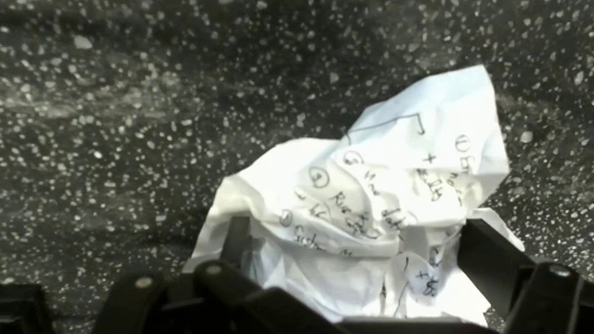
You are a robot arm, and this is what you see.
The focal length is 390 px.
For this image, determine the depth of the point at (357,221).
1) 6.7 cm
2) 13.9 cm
2)
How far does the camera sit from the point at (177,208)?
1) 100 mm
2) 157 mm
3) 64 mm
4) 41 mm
2)
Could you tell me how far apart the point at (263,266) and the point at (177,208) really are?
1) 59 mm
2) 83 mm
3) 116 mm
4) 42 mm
4)
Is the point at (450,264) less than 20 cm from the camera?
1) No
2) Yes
2)
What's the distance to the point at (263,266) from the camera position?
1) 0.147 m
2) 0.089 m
1)
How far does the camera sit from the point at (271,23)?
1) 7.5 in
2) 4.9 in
2)
